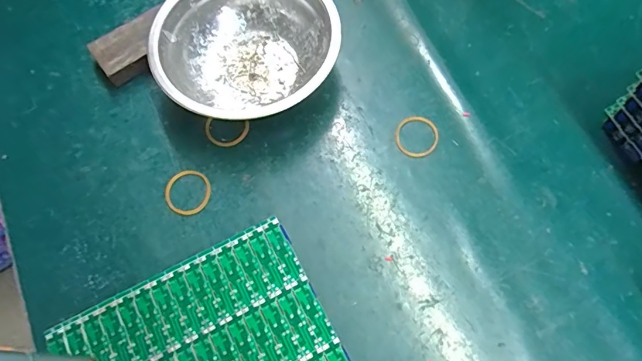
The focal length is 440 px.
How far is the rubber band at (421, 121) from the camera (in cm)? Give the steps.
Opposite edges: (394, 137), (439, 137)
Real size ~ 3.1 cm
Size in the image = 439 - 394 = 45 px
Depth = focal length * real size / size in the image = 440 * 3.1 / 45 = 30.3 cm
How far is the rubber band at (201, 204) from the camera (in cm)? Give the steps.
Opposite edges: (164, 193), (211, 193)
Real size ~ 3.2 cm
Size in the image = 211 - 164 = 47 px
Depth = focal length * real size / size in the image = 440 * 3.2 / 47 = 30.0 cm
